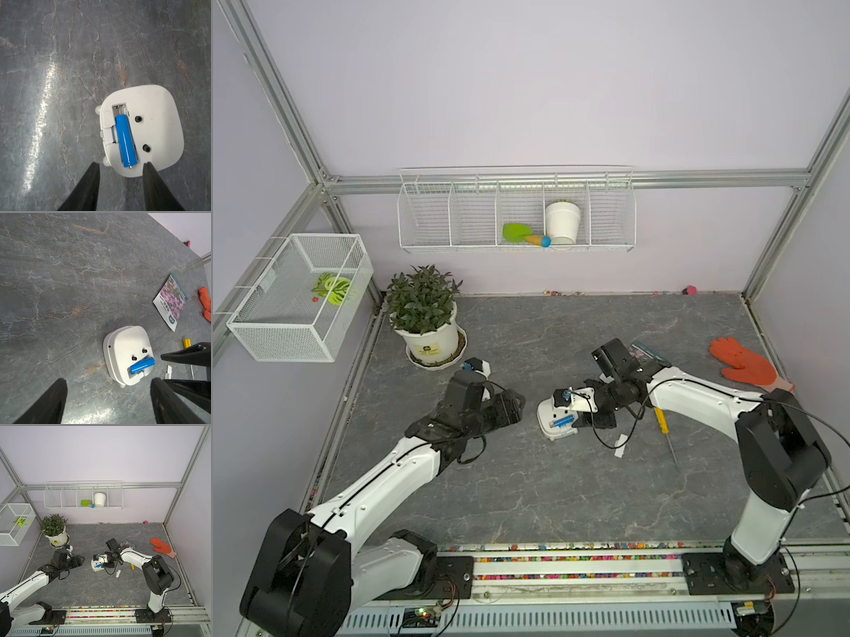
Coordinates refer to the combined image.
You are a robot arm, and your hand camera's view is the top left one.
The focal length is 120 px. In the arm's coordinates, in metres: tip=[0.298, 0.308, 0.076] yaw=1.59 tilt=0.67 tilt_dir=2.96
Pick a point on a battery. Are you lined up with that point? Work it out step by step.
Battery: pixel (125, 142)
Where the gripper would land if lowered vertically: (117, 161)
Offset right in the picture ≈ 0.008 m
Offset up in the picture ≈ 0.017 m
Picture right, in the arm's axes = (cos(yaw), sin(yaw)) = (cos(1.59), sin(1.59)) = (-0.019, 1.000)
Picture up, in the arm's axes = (-sin(yaw), cos(yaw)) = (-1.000, -0.019)
Move = offset right × picture right + offset up × picture up = 0.008 × (-0.019, 1.000) + 0.017 × (-1.000, -0.019) = (-0.017, 0.008) m
Target = tip + move = (0.298, 0.308) + (-0.017, 0.008) = (0.281, 0.316) m
Length of the move = √((-0.017)² + 0.008²) = 0.019 m
Lined up (within 0.02 m)? 0.019 < 0.02, so yes
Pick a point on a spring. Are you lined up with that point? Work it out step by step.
Spring: pixel (119, 109)
Where the gripper would land if lowered vertically: (117, 161)
Offset right in the picture ≈ 0.003 m
Offset up in the picture ≈ 0.049 m
Picture right, in the arm's axes = (cos(yaw), sin(yaw)) = (cos(1.59), sin(1.59)) = (-0.019, 1.000)
Picture up, in the arm's axes = (-sin(yaw), cos(yaw)) = (-1.000, -0.019)
Move = offset right × picture right + offset up × picture up = 0.003 × (-0.019, 1.000) + 0.049 × (-1.000, -0.019) = (-0.049, 0.002) m
Target = tip + move = (0.298, 0.308) + (-0.049, 0.002) = (0.249, 0.310) m
Length of the move = √((-0.049)² + 0.002²) = 0.049 m
Lined up (within 0.02 m)? 0.049 ≥ 0.02, so no
